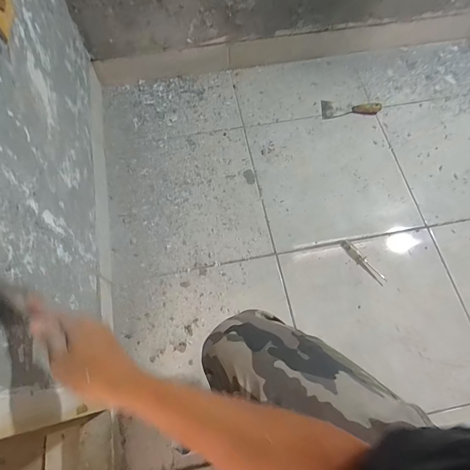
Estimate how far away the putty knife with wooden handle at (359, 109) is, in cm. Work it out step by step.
Endpoints: (321, 110), (381, 110)
Real size ≈ 18.1 cm
Size in pixels = 381 − 321 = 60 px
Focal length ≈ 330 px
Depth = focal length × real size / size in pixels = 330 × 18.1 / 60 = 99.6 cm
